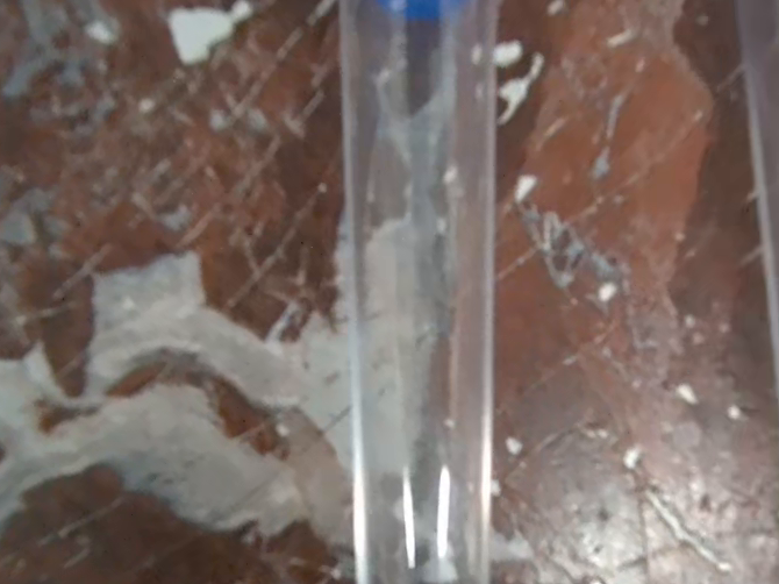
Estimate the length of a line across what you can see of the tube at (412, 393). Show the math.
Actual size ≈ 1.6 cm
Edges: (350, 394), (492, 393)
Apparent size = √((492 − 350)² + (394 − 393)²) = 142 px
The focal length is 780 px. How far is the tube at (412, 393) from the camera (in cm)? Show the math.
Distance = focal length × actual size ÷ apparent size = 780 × 1.6 ÷ 142 = 8.8 cm
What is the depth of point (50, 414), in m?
0.086
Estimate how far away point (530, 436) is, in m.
0.093
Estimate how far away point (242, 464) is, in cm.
8.9
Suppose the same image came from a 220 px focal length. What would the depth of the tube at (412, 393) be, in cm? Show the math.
Distance = focal length × actual size ÷ apparent size = 220 × 1.6 ÷ 142 = 2.5 cm
